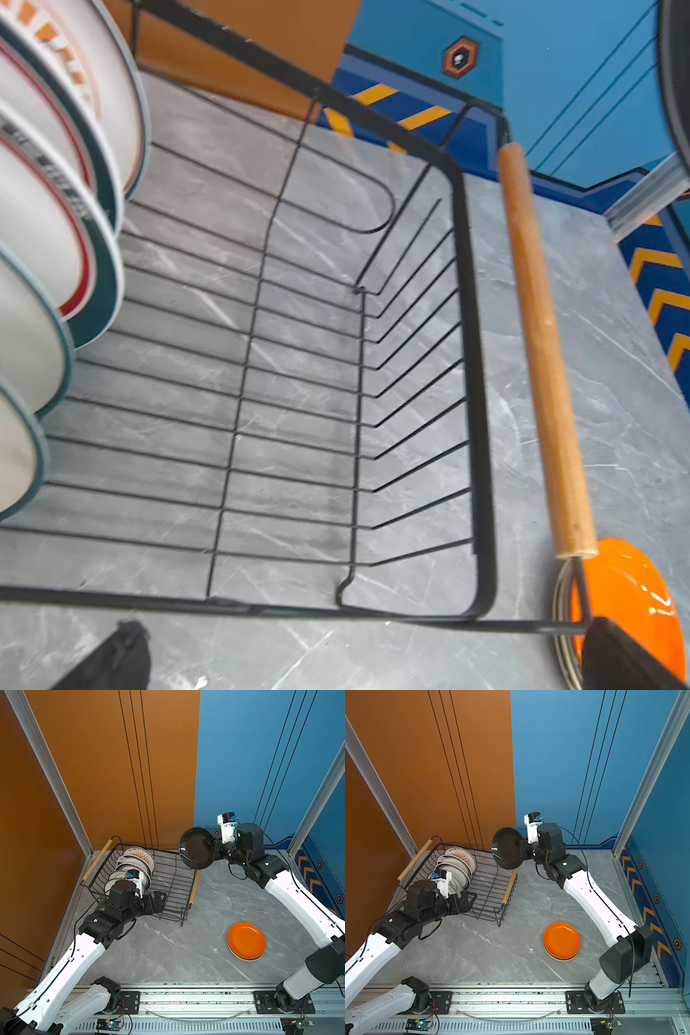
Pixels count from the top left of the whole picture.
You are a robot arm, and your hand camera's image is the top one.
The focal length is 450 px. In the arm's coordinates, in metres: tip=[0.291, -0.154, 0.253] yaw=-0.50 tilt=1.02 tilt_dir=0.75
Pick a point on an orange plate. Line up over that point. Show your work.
Orange plate: at (630, 599)
Going straight down, the gripper lands at: (191, 646)
Error right in the picture: about 0.392 m
Error up in the picture: about 0.031 m
Picture right, in the arm's axes = (cos(yaw), sin(yaw)) = (cos(-0.50), sin(-0.50)) = (0.878, -0.479)
Picture up, in the arm's axes = (-sin(yaw), cos(yaw)) = (0.479, 0.878)
Move = error right * picture right + error up * picture up = 0.392 * (0.878, -0.479) + 0.031 * (0.479, 0.878) = (0.359, -0.161) m
Goal = tip + move = (0.291, -0.154) + (0.359, -0.161) = (0.650, -0.315) m
Distance to move = sqrt(0.359^2 + (-0.161)^2) = 0.393 m
Lined up before moving (within 0.02 m)? 0.393 >= 0.02, so no
